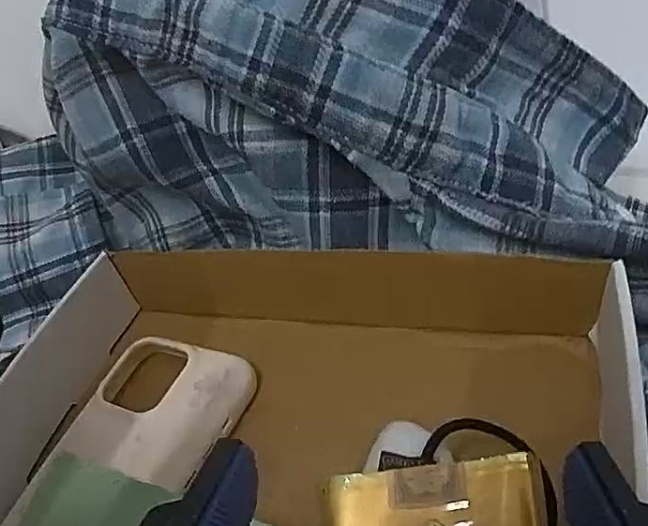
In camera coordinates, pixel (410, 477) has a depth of 13.7cm.
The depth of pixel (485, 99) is 21.4cm.
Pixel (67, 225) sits 33.5cm from the camera.
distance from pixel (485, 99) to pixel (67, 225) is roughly 25.6cm
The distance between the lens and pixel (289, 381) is 23.5cm.
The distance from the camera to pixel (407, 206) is 22.4cm.
